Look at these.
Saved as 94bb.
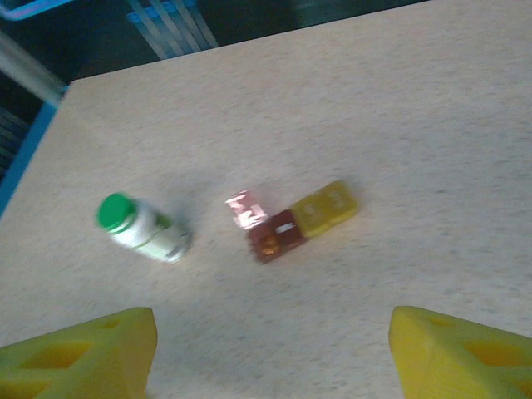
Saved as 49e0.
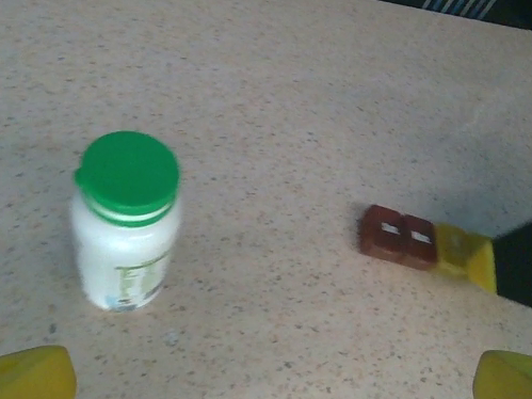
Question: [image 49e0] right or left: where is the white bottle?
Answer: left

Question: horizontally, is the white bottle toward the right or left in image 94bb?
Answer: left

